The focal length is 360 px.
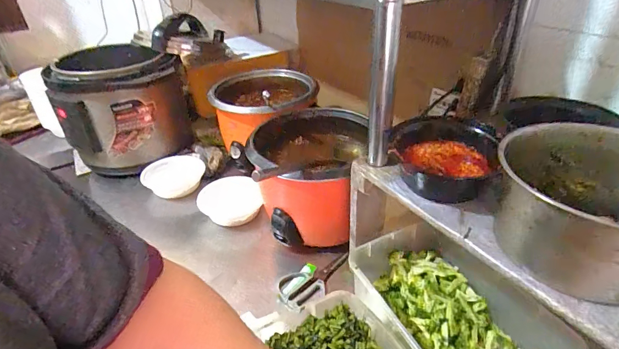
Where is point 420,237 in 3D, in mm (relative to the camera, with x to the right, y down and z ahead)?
(208, 118, 673)

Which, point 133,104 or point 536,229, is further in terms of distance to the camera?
point 133,104

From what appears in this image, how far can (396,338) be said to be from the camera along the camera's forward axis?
1.653 feet

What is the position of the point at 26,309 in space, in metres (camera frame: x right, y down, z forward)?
(-0.180, 0.085, 0.228)

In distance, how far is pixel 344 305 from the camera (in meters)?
0.556

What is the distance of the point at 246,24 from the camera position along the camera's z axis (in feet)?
4.090

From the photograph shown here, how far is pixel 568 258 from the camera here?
34.0 cm

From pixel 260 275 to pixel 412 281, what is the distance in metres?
0.336

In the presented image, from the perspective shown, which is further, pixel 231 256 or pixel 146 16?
pixel 146 16

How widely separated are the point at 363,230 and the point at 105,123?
0.693 metres

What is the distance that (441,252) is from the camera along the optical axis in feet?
2.188

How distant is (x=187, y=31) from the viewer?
3.496 ft

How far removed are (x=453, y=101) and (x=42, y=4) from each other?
1.653 metres

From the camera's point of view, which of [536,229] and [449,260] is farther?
[449,260]

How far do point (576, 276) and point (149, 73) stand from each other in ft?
2.895

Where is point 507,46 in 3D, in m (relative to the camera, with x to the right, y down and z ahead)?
(0.380, -0.245, 0.687)

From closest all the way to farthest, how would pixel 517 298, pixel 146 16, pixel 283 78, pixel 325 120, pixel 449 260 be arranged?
pixel 517 298 → pixel 449 260 → pixel 325 120 → pixel 283 78 → pixel 146 16

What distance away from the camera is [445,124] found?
53.9cm

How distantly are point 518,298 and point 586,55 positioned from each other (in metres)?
0.390

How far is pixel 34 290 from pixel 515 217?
1.366 feet

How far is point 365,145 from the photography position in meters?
0.788

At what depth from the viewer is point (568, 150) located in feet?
1.416

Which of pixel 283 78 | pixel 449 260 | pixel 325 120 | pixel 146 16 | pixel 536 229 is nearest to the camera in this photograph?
pixel 536 229
